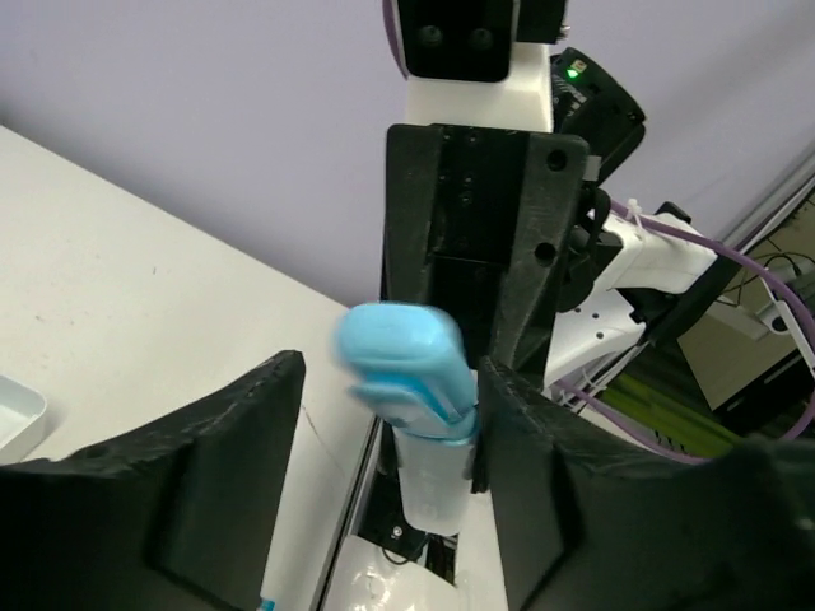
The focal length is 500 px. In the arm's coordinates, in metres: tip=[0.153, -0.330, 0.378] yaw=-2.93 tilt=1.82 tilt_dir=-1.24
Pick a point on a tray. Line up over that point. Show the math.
Tray: pixel (23, 406)
Going straight down, the gripper lands: below the picture
Error right in the picture ≈ -0.200 m
Error up in the picture ≈ 0.188 m
Picture right, in the arm's axes = (cos(yaw), sin(yaw)) = (cos(-2.93), sin(-2.93)) = (-0.978, -0.210)
Picture up, in the arm's axes = (-sin(yaw), cos(yaw)) = (0.210, -0.978)
Move = error right × picture right + error up × picture up = -0.200 × (-0.978, -0.210) + 0.188 × (0.210, -0.978) = (0.235, -0.142) m
New position = tip + move = (0.153, -0.330) + (0.235, -0.142) = (0.388, -0.472) m
Length of the move = √(0.235² + (-0.142)²) = 0.275 m
Lined up before the move (within 0.02 m)? 0.275 ≥ 0.02, so no
